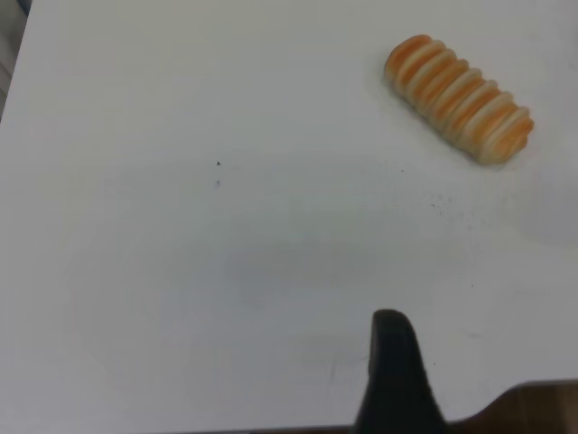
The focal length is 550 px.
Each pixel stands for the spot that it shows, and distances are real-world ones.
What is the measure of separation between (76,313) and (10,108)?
0.745 ft

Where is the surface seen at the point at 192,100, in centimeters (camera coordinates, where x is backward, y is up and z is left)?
(-51.1, 11.3, 9.4)

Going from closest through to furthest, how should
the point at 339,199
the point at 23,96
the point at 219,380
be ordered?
the point at 219,380, the point at 339,199, the point at 23,96

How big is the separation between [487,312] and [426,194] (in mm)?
106

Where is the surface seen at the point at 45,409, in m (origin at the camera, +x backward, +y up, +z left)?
(-0.369, -0.123, 0.164)

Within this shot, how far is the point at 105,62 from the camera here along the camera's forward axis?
54.1 cm

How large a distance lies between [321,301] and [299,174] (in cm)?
11.6

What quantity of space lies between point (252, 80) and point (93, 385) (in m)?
0.30

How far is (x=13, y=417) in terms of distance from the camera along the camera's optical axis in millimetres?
367

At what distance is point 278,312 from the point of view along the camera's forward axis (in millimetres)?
400

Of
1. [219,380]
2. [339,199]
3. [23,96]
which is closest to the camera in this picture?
[219,380]

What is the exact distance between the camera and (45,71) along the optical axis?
0.54 m

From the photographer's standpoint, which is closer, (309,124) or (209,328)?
(209,328)

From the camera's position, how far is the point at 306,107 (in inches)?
19.80

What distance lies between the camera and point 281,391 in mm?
370

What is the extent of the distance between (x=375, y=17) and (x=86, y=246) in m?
0.36

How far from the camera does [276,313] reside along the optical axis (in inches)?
15.73

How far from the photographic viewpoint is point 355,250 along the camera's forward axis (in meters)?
0.42

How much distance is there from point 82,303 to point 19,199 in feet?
0.39

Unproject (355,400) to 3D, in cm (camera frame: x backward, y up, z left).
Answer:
(-36.4, -11.7, -4.0)

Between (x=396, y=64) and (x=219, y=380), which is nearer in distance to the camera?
(x=219, y=380)

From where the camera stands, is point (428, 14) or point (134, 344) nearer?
point (134, 344)

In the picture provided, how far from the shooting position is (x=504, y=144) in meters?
0.44
